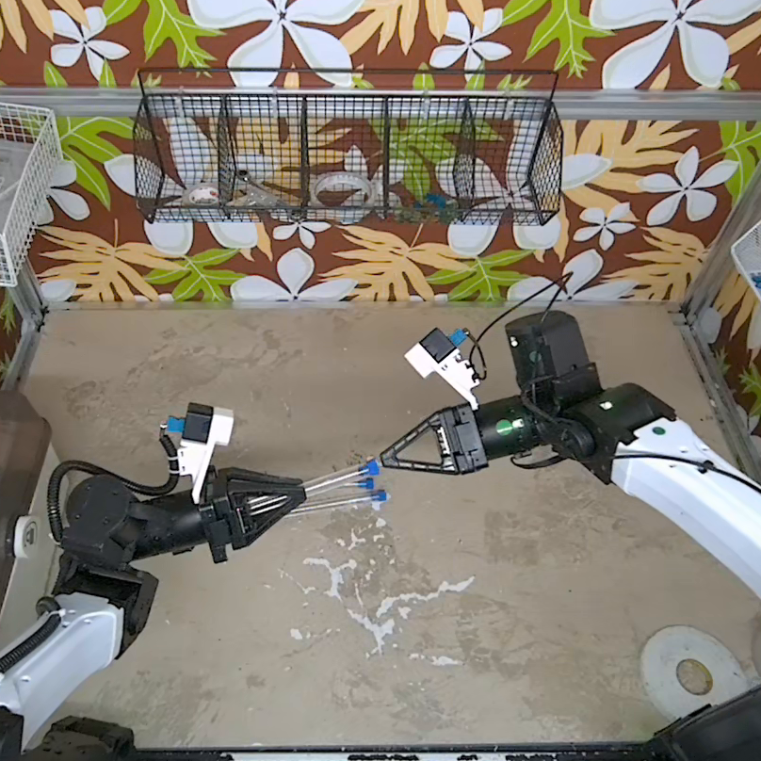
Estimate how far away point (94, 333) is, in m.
1.21
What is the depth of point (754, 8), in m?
0.87
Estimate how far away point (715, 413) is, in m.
1.12
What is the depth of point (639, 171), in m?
1.06
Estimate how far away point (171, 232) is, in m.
1.15
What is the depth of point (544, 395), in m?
0.65
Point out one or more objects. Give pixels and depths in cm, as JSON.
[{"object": "white tape roll", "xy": [686, 670], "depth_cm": 84.0}, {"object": "black wire basket", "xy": [223, 147], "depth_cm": 98.7}]
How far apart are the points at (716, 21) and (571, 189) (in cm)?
28.4
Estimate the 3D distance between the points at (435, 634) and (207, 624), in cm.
28.9
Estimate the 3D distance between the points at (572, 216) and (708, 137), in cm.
21.5
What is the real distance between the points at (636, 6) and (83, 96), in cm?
72.6
